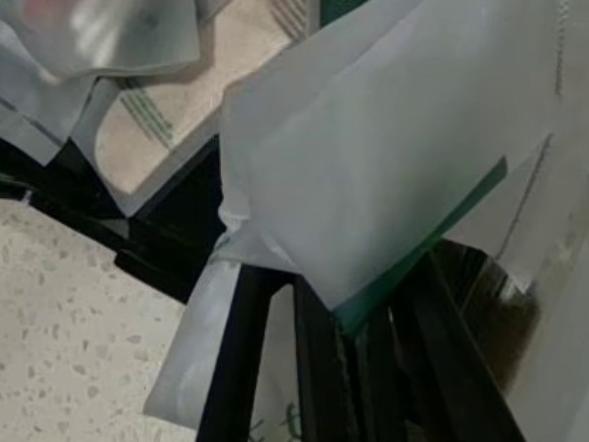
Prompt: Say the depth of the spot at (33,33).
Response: Its depth is about 9.2 inches.

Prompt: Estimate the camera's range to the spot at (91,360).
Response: It's 11.2 inches away.

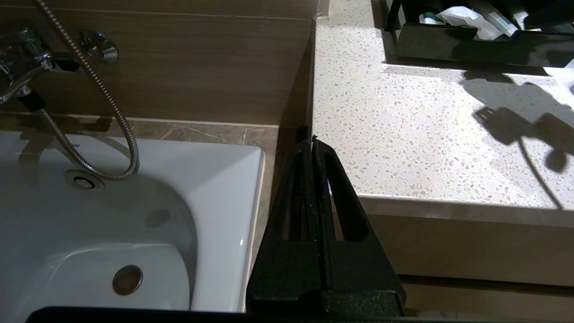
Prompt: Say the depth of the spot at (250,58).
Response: Its depth is about 19.0 inches.

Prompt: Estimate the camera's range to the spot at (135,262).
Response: It's 22.8 inches away.

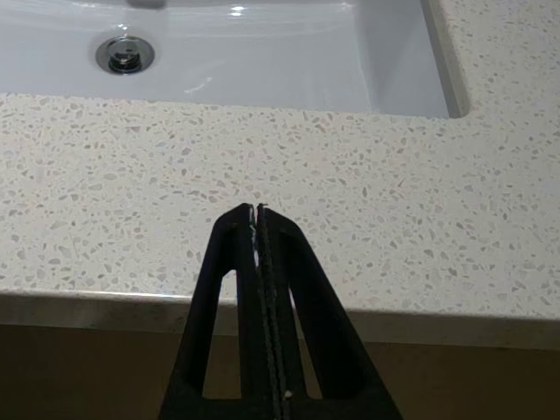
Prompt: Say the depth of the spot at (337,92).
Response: Its depth is about 21.7 inches.

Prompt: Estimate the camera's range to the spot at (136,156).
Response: It's 11.7 inches away.

